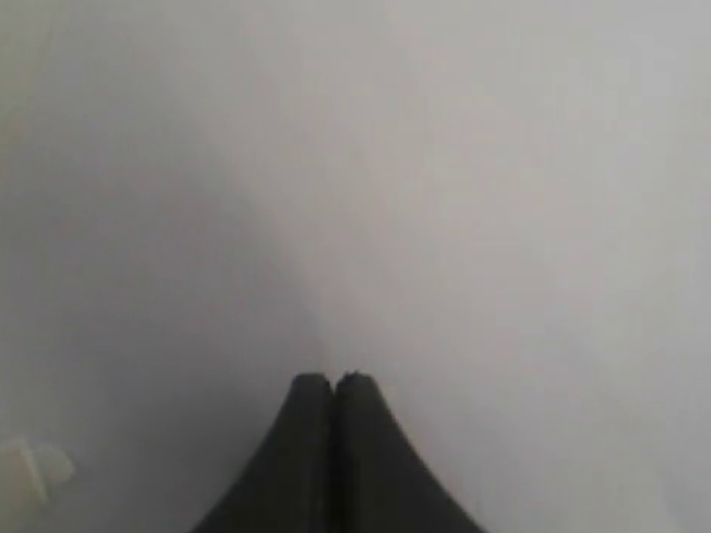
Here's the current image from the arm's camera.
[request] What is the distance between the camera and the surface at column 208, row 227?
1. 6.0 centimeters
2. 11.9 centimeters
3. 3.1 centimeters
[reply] 2. 11.9 centimeters
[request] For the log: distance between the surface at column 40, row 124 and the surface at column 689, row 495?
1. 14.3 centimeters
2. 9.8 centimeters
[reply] 1. 14.3 centimeters
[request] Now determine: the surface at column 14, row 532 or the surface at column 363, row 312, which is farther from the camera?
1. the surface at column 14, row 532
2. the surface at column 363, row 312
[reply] 2. the surface at column 363, row 312
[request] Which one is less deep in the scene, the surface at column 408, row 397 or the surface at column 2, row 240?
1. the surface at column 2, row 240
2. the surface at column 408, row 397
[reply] 1. the surface at column 2, row 240
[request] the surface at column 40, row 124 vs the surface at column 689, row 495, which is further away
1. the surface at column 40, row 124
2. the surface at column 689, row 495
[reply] 2. the surface at column 689, row 495
